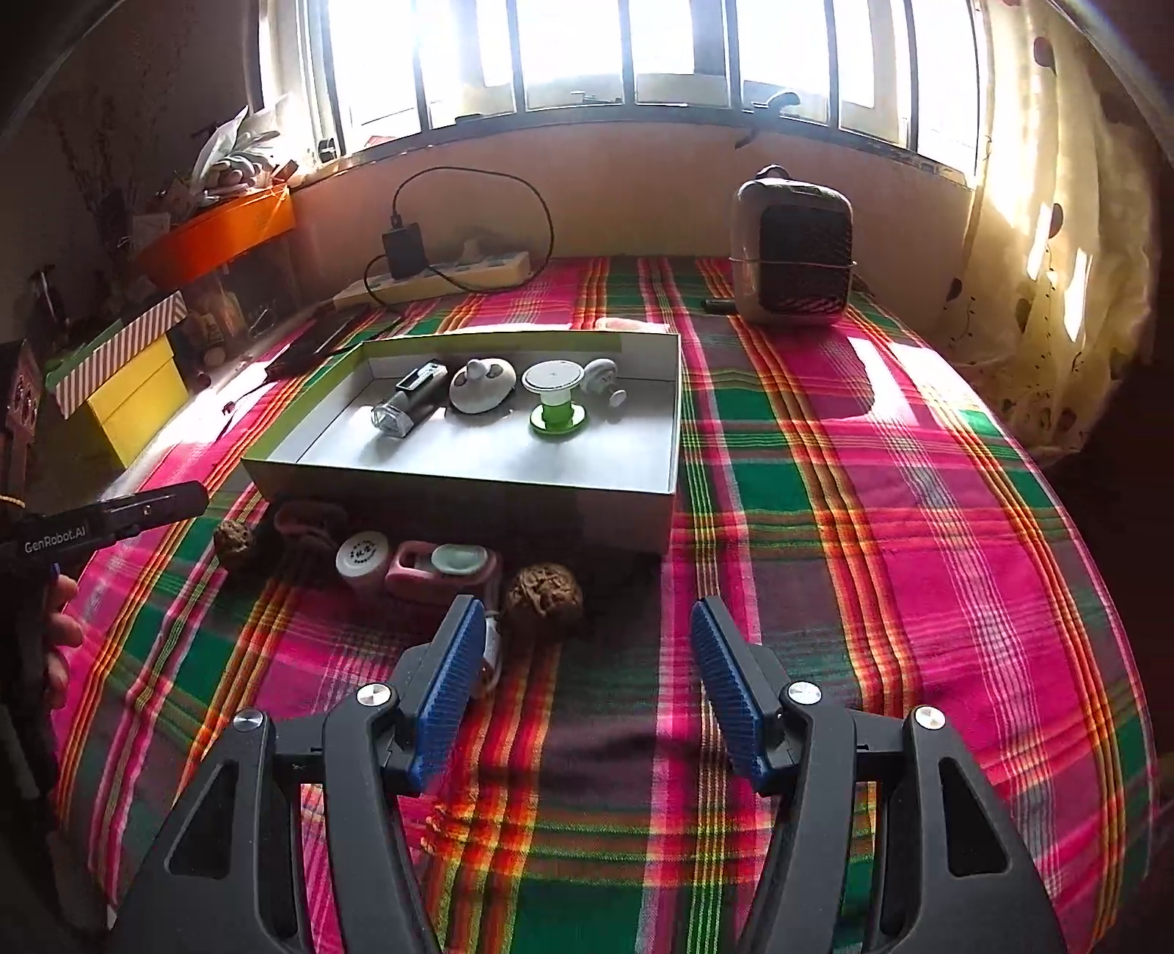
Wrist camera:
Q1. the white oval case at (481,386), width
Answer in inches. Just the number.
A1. 1.7

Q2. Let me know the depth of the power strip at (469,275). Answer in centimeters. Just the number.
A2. 47.0

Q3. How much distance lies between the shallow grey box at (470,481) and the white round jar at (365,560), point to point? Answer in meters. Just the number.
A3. 0.058

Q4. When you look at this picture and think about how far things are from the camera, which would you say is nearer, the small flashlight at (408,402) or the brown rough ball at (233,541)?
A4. brown rough ball

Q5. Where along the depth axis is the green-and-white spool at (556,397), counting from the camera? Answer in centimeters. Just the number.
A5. 24.4

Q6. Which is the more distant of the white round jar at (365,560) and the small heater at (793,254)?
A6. small heater

